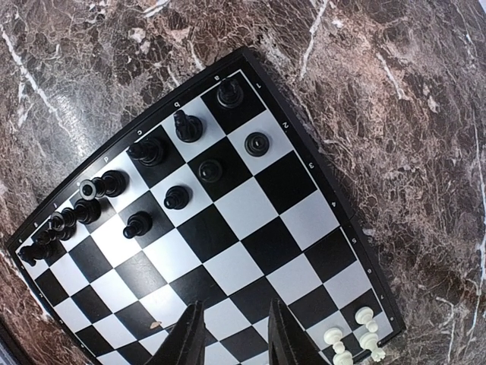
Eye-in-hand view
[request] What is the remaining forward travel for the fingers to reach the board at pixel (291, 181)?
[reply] approx. 9.2 centimetres
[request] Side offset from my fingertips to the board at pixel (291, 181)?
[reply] right 3.6 centimetres
